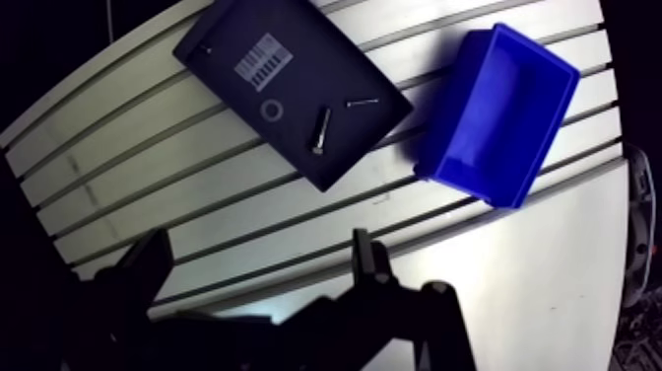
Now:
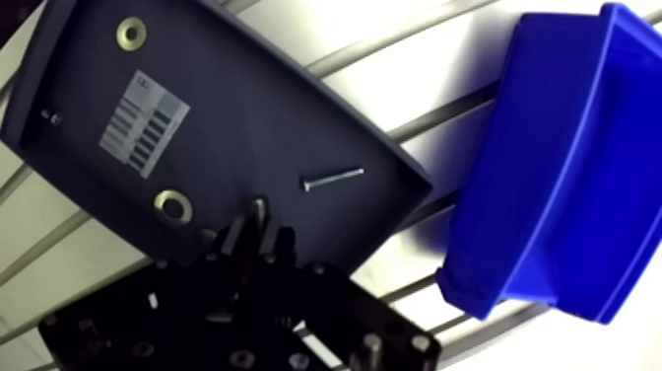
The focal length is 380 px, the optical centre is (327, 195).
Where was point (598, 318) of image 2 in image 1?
[513, 205]
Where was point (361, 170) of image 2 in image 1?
[376, 100]
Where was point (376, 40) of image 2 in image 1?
[390, 38]
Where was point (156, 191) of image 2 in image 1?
[263, 99]
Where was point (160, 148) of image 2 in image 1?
[271, 75]
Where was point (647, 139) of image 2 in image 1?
[541, 101]
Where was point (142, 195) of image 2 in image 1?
[254, 100]
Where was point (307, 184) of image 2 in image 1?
[349, 103]
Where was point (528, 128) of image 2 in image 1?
[460, 82]
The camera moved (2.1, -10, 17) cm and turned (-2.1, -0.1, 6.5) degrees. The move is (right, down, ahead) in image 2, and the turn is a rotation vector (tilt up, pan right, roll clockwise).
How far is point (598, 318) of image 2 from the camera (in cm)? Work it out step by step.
Same point in image 1: (513, 205)
Lens distortion: too large to triangulate
Depth ≈ 17.6 cm
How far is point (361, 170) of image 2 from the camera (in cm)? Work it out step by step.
Same point in image 1: (376, 100)
Lens distortion: small
With the camera's turn undone = (376, 100) rotated by (2.1, 0.1, -6.5) degrees = (365, 80)
Shift in y = 80 - 170 = -90 px
Pixels from centre = 80 - 195 = -115 px
Depth = (focal length · move down - pixels from centre · move ahead) / shift = (380 · (-10) - (-115) · 17) / (-90) = (-3800 - (-1955)) / (-90) = -1845 / (-90) = 20.5 cm
